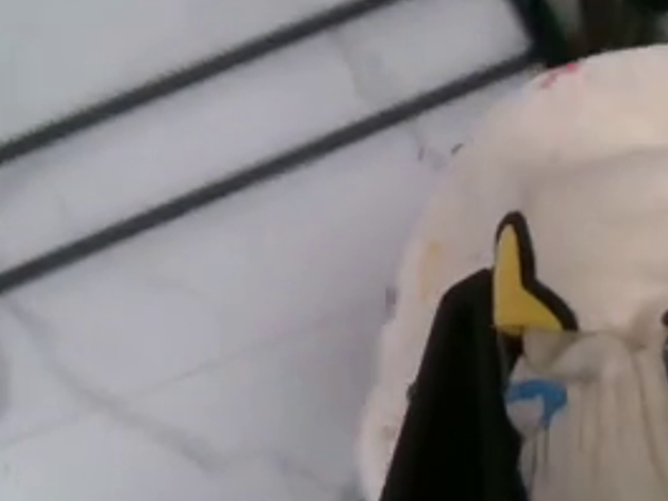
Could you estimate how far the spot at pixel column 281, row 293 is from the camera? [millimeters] Maybe 868 millimetres.
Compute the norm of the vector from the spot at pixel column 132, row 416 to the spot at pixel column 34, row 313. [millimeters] Close to 157 millimetres.
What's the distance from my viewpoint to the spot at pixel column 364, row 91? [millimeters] It's 933 millimetres away.
